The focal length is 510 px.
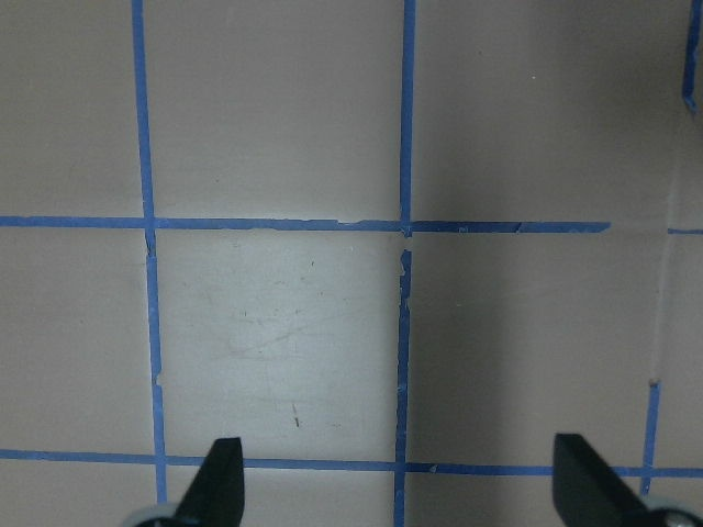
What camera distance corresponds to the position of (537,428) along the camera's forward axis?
0.495 metres

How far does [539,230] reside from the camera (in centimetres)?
46.6

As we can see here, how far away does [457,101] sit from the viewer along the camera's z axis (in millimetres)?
451

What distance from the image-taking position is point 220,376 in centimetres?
49.8

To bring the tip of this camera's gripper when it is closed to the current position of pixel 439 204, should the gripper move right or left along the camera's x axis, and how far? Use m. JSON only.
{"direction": "right", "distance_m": 0.066}

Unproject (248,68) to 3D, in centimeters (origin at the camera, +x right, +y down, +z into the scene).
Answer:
(-9.4, -17.5, 45.2)

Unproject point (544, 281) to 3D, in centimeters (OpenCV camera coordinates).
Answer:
(17.6, 1.5, 47.3)

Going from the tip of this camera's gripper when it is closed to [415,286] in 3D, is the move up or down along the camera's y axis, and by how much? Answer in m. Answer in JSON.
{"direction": "up", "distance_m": 0.038}

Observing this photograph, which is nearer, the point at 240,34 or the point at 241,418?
the point at 240,34

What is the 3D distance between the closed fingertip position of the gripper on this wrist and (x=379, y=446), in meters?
0.364

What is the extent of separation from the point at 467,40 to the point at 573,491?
404 mm

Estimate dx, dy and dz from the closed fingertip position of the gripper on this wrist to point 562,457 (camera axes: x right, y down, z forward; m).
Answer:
(0.044, -0.006, -0.023)

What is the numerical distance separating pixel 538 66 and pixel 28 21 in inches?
17.88

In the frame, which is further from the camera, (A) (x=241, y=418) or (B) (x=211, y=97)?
(A) (x=241, y=418)

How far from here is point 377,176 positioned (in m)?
0.463

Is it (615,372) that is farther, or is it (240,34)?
(615,372)

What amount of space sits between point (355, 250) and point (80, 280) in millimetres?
265

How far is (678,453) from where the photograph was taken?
49.4cm

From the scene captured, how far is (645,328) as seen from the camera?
1.563ft

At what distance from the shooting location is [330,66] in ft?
1.475

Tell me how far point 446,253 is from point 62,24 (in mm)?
401

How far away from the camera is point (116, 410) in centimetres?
50.7

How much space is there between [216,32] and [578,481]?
44.9cm

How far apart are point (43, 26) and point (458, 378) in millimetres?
497

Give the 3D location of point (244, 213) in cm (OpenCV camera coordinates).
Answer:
(-10.2, -4.8, 47.2)
